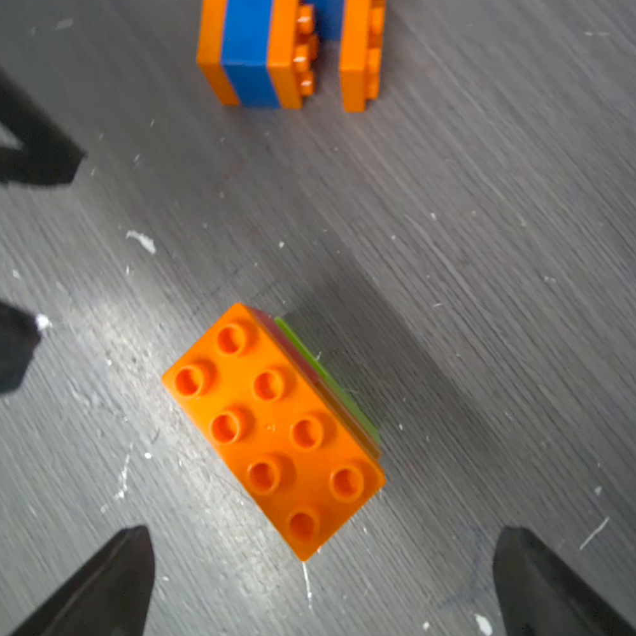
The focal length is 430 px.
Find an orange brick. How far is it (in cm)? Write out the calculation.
Position in the image: (288, 440)
Edges: (204, 335), (349, 517)
Size in the image = sqrt((349 - 204)**2 + (517 - 335)**2) = 233 px
True size ~ 5.6 cm
Distance = focal length * true size / size in the image = 430 * 5.6 / 233 = 10.3 cm
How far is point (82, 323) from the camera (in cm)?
20.1
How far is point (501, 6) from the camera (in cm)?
19.2
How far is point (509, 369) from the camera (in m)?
0.177
